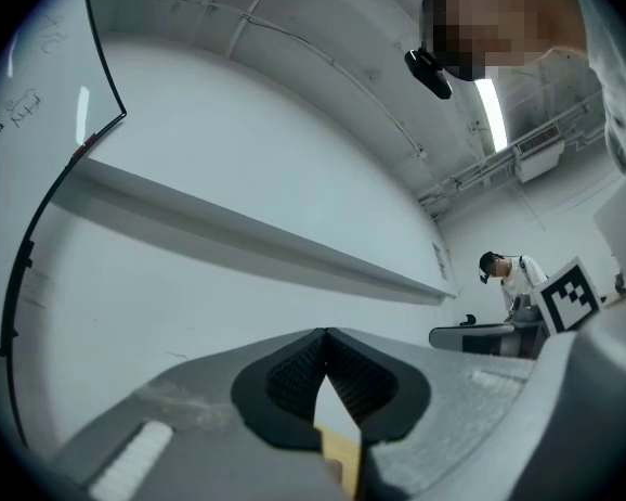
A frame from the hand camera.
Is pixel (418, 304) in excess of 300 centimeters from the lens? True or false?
false
